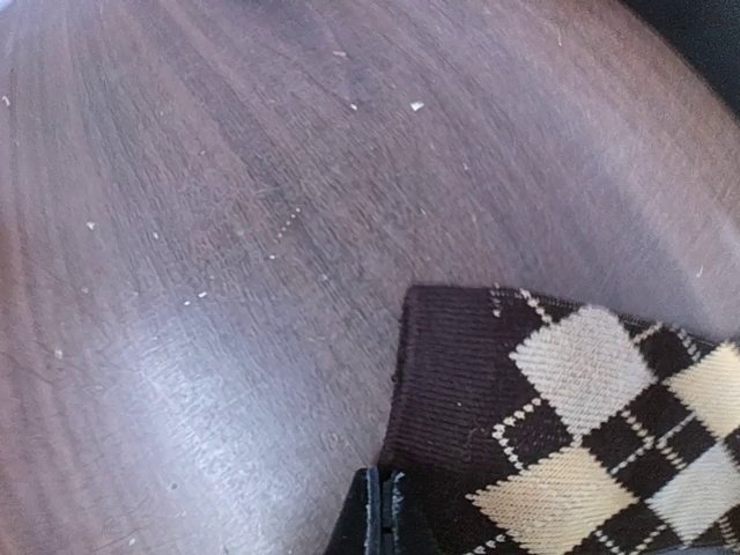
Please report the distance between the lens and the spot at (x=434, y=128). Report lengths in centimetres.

The camera is 12.4 cm from the spot at (x=434, y=128).

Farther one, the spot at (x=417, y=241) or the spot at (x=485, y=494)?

My answer is the spot at (x=417, y=241).

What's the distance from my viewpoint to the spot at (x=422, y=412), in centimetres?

Its depth is about 10.1 cm.

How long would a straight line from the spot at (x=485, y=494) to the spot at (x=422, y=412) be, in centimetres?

Around 3.0 cm, point to point.

